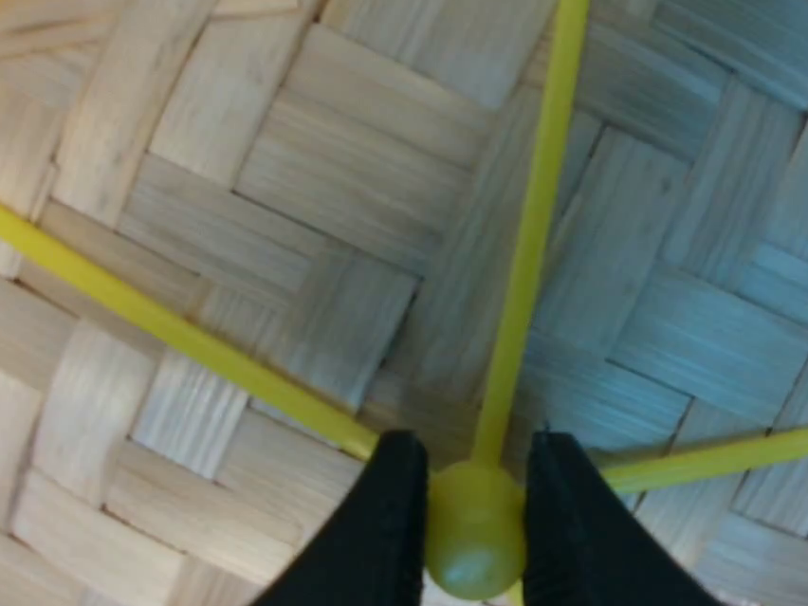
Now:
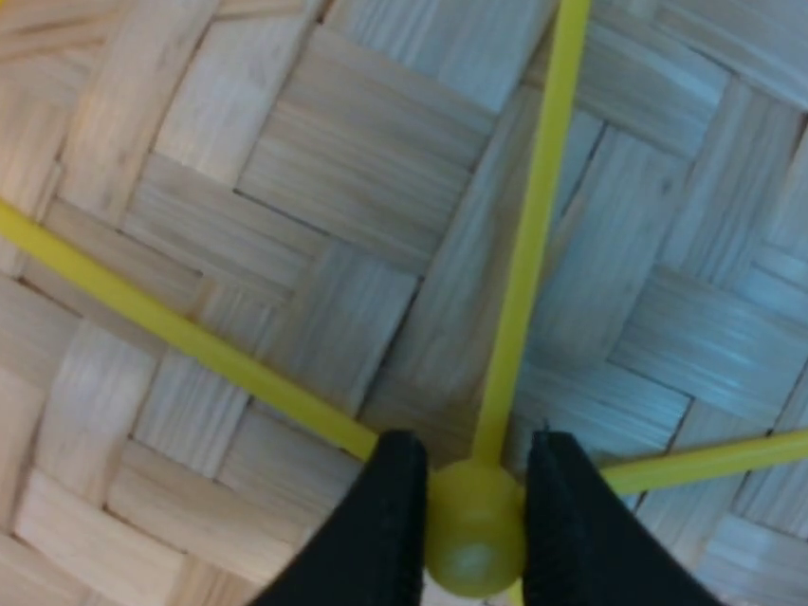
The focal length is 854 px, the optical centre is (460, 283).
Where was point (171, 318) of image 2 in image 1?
moved
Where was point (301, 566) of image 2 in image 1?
on the gripper
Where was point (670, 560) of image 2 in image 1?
on the gripper
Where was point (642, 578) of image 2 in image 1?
on the gripper
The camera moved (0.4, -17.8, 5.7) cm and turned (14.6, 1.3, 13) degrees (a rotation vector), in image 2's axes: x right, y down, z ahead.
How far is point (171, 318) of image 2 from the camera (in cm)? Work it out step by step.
Match in image 1: it moved, so can't triangulate
Depth by eye ≈ 13.2 cm
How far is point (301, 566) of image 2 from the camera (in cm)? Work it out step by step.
Match in image 1: it moves with the camera, so can't triangulate
Depth by eye ≈ 8.1 cm
